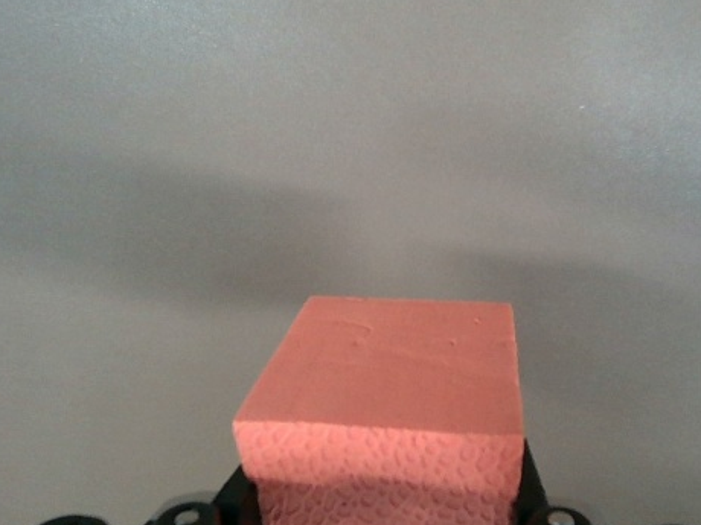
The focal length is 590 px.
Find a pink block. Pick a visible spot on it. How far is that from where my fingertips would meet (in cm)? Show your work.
Where the fingertips would meet: at (392, 482), depth ~ 16.4 cm
Pink block: at (380, 423), depth ~ 12.5 cm
Forward = object depth - fingertip depth = 12.5 - 16.4 = -3.9 cm
Right of the fingertips ~ 0.0 cm
Down from the fingertips ~ -2.7 cm
Distance = sqrt(forward**2 + right**2 + down**2) = sqrt((-3.9)**2 + 0.0**2 + (-2.7)**2) = 4.7 cm
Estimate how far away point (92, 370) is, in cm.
31.4
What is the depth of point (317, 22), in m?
0.265
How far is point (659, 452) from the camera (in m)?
0.342
